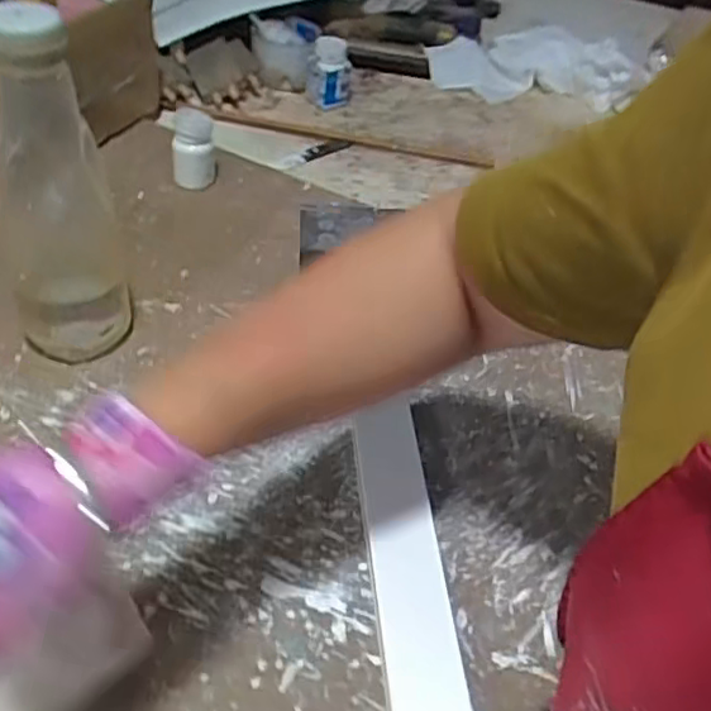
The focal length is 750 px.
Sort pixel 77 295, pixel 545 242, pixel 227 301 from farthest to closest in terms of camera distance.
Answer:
pixel 227 301 → pixel 77 295 → pixel 545 242

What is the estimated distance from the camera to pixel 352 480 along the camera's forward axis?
486 millimetres

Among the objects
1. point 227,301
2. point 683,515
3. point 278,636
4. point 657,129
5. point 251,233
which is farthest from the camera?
point 251,233

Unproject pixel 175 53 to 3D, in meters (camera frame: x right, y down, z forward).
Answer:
(-0.213, -0.357, 0.887)

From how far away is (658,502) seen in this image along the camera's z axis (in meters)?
0.225

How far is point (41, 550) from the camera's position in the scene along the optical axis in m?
0.250

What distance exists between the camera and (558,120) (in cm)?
92.0

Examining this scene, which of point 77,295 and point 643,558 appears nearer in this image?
point 643,558

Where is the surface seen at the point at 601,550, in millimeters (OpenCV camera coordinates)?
(82, 65, 250)

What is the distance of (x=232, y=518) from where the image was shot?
0.454m

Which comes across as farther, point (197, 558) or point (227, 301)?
point (227, 301)

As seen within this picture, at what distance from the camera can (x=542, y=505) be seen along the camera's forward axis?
0.485m

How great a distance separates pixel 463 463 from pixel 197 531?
0.180 metres

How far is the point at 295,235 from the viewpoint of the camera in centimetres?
67.1

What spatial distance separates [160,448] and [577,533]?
0.971 feet

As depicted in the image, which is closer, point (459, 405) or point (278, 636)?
point (278, 636)

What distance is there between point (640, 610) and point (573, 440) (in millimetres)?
310

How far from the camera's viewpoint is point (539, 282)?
31.3 centimetres

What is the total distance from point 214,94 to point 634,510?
0.792 m

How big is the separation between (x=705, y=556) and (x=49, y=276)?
16.93 inches

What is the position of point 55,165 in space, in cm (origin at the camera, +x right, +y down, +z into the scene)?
(-17.8, -11.3, 44.5)

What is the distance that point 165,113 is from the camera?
33.57 inches

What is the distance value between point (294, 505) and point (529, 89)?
2.112 feet
